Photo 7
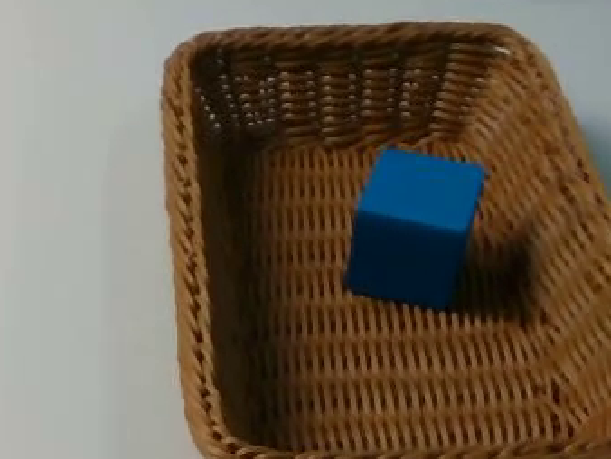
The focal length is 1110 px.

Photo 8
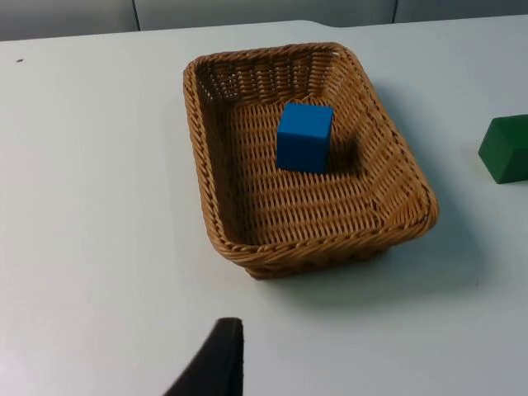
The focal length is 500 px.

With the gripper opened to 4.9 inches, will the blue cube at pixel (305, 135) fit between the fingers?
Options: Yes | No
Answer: Yes
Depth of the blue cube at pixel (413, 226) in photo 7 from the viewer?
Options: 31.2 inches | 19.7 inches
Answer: 19.7 inches
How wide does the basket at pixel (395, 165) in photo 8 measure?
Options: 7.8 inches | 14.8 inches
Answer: 7.8 inches
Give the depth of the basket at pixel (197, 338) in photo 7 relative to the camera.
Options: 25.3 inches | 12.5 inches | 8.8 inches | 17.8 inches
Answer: 17.8 inches
